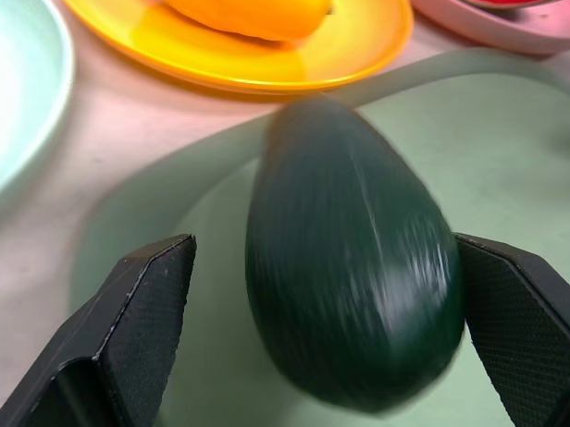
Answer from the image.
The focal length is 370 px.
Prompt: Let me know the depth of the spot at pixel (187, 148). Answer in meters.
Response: Its depth is about 0.160 meters.

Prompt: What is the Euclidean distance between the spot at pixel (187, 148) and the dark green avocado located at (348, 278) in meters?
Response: Best guess: 0.111 meters.

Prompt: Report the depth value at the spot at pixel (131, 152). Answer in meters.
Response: The camera is 0.153 meters from the spot at pixel (131, 152).

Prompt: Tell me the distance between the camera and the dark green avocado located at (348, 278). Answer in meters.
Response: 0.074 meters.

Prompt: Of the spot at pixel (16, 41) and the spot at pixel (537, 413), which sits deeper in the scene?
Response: I think the spot at pixel (16, 41).

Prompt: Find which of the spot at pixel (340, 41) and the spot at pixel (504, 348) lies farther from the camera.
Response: Farther: the spot at pixel (340, 41)

